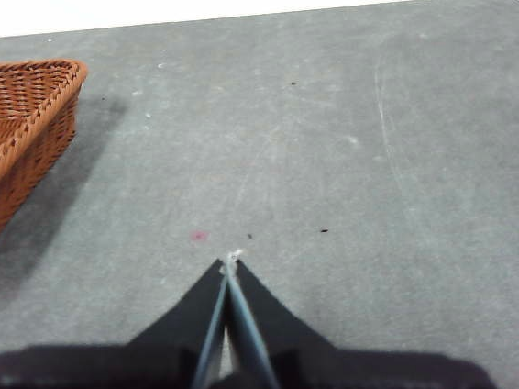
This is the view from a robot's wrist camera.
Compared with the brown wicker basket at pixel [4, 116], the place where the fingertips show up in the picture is lower.
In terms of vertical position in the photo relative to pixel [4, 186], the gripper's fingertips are further down.
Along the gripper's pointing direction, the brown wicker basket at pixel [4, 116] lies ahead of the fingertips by 31.7 cm.
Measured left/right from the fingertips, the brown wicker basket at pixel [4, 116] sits 23.8 cm left.
